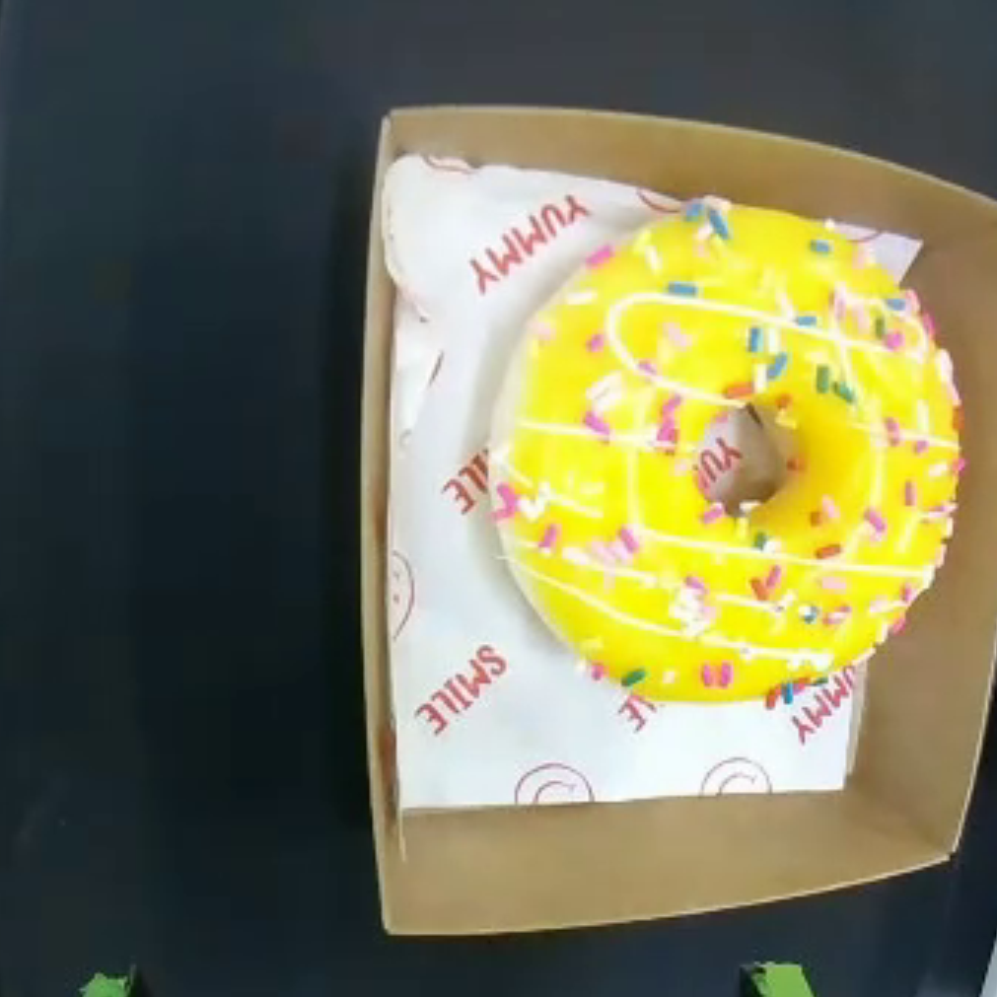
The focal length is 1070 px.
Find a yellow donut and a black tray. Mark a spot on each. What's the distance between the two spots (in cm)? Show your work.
Yellow donut: pixel (723, 309), depth ≈ 17.9 cm
Black tray: pixel (137, 149), depth ≈ 17.9 cm
Difference in the image plane ≈ 11.4 cm
Depth difference = 17.9 - 17.9 = 0.0 cm
Straight-line distance = √(difference in the image plane² + depth difference²) = √(11.4² + 0.0²) = 11.4 cm
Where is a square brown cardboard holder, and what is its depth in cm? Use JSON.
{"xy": [563, 865], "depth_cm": 21.6}
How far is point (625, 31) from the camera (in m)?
0.196
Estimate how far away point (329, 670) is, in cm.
21.5
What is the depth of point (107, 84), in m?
0.174
